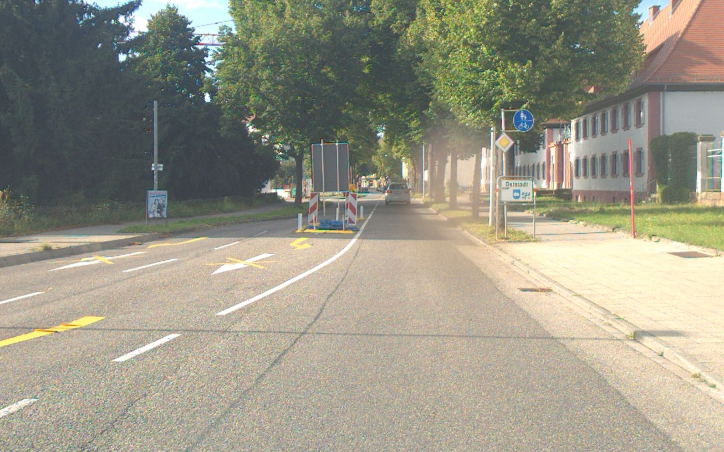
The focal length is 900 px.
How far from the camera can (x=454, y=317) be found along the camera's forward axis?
36.7ft

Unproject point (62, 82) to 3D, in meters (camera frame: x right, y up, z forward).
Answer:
(-12.10, 5.52, 35.88)

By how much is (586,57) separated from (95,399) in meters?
21.4

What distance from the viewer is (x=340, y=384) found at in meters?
7.15

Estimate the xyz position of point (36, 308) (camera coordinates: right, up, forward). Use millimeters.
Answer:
(-4049, -982, 11165)

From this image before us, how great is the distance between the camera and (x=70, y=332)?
9537 mm

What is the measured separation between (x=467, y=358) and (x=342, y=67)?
135ft

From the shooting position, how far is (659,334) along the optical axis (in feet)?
31.5

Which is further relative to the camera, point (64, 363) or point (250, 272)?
point (250, 272)

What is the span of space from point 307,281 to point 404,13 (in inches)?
1629

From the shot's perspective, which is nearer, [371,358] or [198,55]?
[371,358]

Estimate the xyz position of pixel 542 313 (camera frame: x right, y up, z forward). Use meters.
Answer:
(2.32, -1.06, 11.58)

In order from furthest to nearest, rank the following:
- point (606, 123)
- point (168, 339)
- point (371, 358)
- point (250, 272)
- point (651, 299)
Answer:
point (606, 123)
point (250, 272)
point (651, 299)
point (168, 339)
point (371, 358)

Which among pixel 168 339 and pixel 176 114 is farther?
pixel 176 114

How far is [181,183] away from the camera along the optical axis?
58.6m

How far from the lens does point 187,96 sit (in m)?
58.8

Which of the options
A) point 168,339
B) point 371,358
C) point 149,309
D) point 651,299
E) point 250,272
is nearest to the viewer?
point 371,358

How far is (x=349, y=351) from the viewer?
8665mm

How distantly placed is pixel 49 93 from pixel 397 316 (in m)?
26.7

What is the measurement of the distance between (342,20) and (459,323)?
128 ft

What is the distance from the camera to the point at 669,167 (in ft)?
170

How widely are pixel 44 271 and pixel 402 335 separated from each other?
8.90 metres

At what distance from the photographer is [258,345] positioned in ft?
29.1
